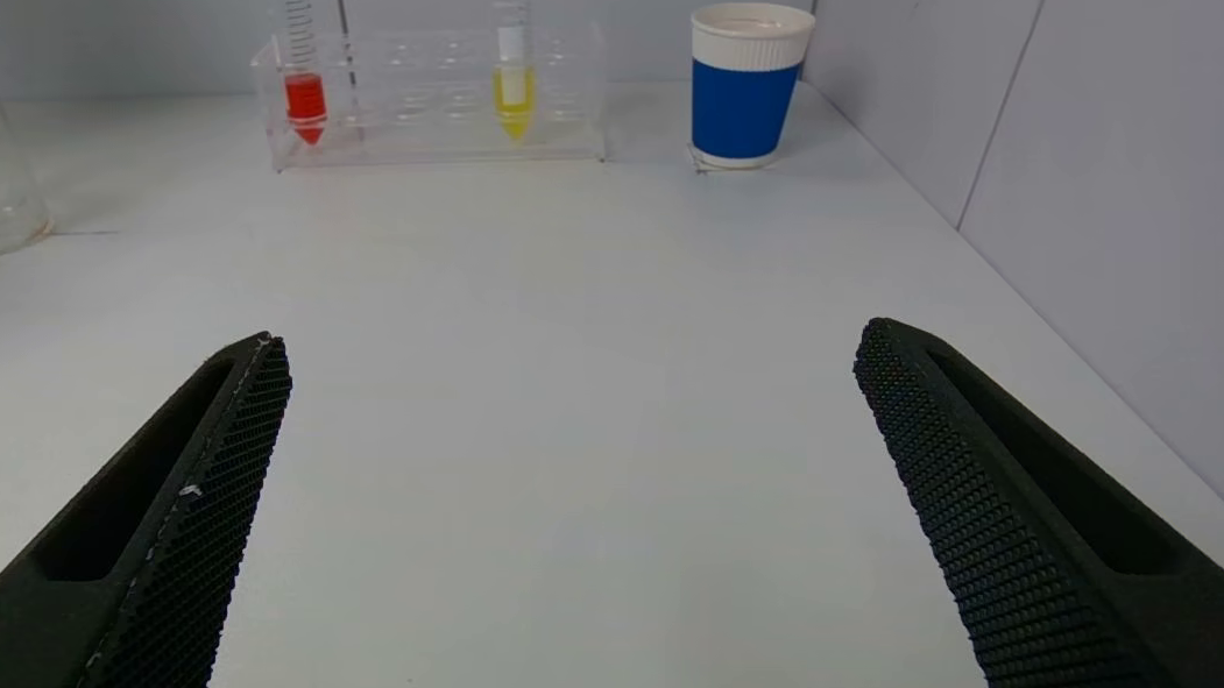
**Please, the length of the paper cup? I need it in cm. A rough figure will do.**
roughly 11 centimetres

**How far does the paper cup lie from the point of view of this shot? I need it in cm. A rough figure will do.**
roughly 46 centimetres

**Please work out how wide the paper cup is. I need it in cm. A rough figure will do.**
roughly 6 centimetres

